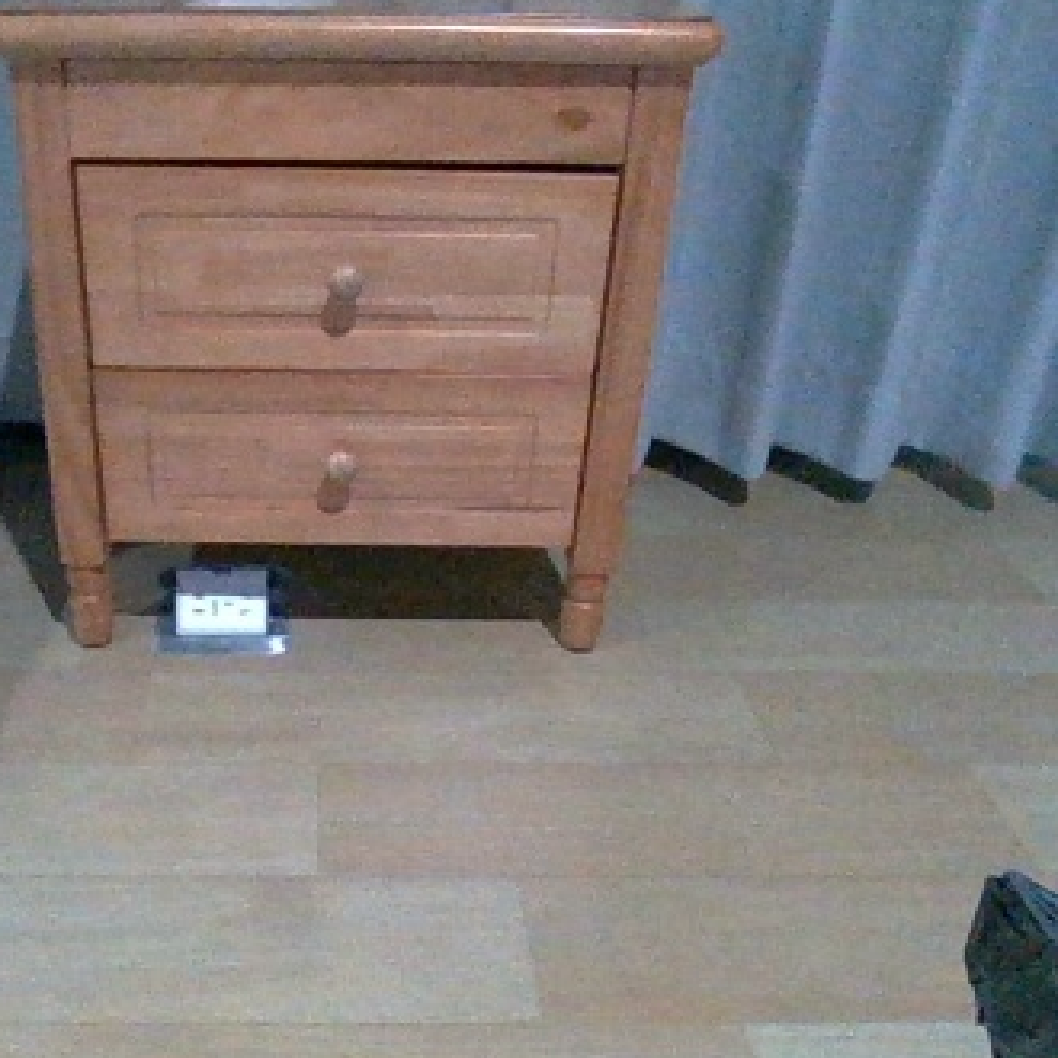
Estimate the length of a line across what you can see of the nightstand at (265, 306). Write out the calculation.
Physical size ≈ 44.2 cm
Edge pixels: (33, 304), (655, 312)
Apparent size = √((655 - 33)² + (312 - 304)²) = 622 px
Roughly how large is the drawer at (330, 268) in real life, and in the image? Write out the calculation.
Physical size ≈ 36.5 cm
Edge pixels: (86, 264), (605, 273)
Apparent size = √((605 - 86)² + (273 - 264)²) = 519 px
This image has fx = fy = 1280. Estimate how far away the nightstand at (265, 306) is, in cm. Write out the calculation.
Depth = focal length × physical size / apparent size = 1280 × 44.2 / 622 = 91.0 cm
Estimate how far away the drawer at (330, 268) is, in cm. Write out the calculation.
Depth = focal length × physical size / apparent size = 1280 × 36.5 / 519 = 90.0 cm
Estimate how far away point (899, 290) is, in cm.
118.1
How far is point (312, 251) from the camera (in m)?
0.897
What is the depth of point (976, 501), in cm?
139.3
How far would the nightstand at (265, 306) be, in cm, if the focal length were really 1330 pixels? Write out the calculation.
Depth = focal length × physical size / apparent size = 1330 × 44.2 / 622 = 94.5 cm
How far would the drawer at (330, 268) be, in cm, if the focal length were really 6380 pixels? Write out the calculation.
Depth = focal length × physical size / apparent size = 6380 × 36.5 / 519 = 448.7 cm
